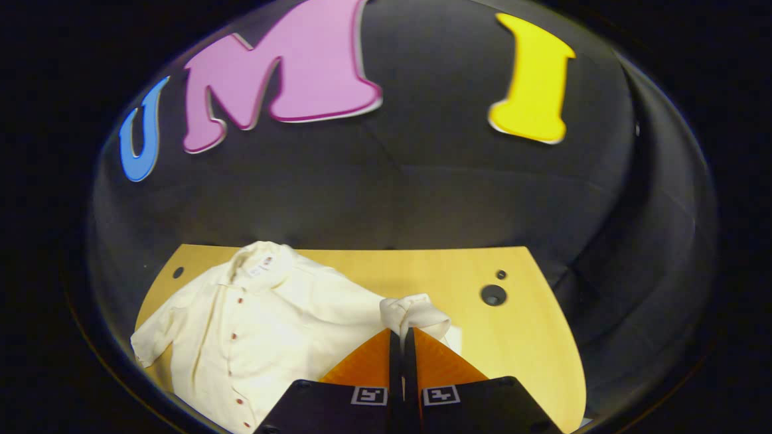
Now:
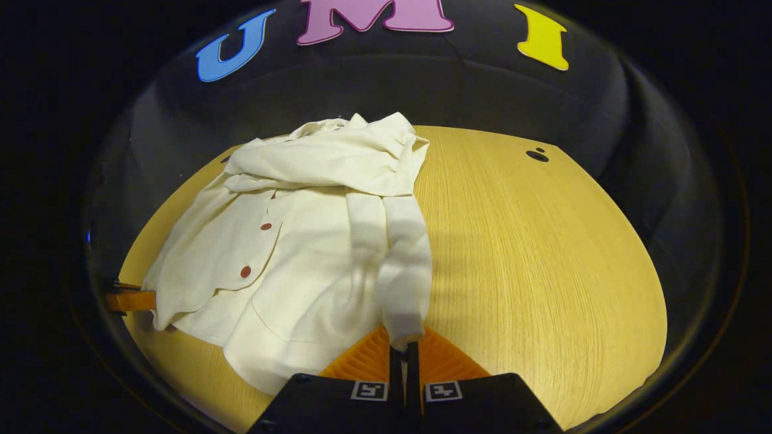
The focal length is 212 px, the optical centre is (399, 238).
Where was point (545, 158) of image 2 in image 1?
[503, 294]
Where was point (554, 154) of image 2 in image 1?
[516, 271]
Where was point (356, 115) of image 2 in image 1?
[283, 245]
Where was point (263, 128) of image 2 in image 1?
[200, 237]
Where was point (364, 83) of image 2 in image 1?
[280, 206]
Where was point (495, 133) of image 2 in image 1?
[450, 245]
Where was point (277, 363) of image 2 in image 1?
out of view
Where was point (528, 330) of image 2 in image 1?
out of view
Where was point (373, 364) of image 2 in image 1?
on the gripper
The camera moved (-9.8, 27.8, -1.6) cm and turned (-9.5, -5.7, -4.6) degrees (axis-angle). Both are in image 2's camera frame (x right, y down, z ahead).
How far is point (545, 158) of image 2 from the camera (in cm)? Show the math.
Same point in image 1: (503, 294)
Lens distortion: too large to triangulate
Estimated depth ≈ 36.5 cm
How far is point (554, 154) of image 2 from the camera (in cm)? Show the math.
Same point in image 1: (516, 271)
Lens distortion: too large to triangulate
Estimated depth ≈ 39.5 cm
